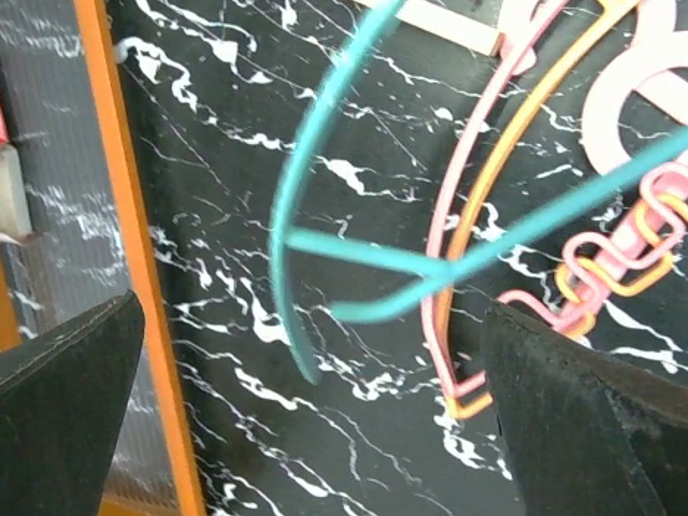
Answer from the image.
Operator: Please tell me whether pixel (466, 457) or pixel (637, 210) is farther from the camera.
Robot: Pixel (466, 457)
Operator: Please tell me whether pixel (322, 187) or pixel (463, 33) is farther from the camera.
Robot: Pixel (322, 187)
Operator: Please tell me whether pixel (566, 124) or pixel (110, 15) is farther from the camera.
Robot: Pixel (110, 15)
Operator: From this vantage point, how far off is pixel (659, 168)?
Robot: Roughly 11.0 inches
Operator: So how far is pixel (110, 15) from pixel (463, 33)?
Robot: Roughly 9.6 inches
